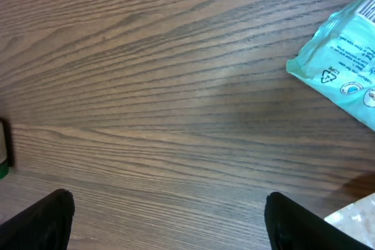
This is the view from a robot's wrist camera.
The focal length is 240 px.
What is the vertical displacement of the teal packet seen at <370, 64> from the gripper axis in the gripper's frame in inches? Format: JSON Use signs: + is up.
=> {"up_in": 1.4}
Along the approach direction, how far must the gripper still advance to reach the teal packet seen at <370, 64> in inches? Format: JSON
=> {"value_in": 3.2}
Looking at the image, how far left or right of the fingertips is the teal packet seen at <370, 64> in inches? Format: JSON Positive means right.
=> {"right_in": 4.9}
